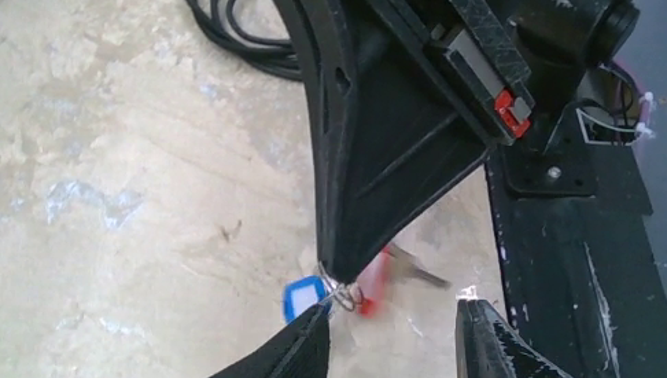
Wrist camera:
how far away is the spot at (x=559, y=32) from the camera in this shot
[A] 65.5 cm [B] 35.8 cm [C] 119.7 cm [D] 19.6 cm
B

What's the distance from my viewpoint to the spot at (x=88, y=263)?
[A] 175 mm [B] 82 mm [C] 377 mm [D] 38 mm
C

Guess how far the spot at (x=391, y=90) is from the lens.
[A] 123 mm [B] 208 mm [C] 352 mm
B

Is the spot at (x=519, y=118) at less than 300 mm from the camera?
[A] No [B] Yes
B

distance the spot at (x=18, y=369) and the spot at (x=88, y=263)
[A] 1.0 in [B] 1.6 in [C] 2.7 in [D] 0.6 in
C

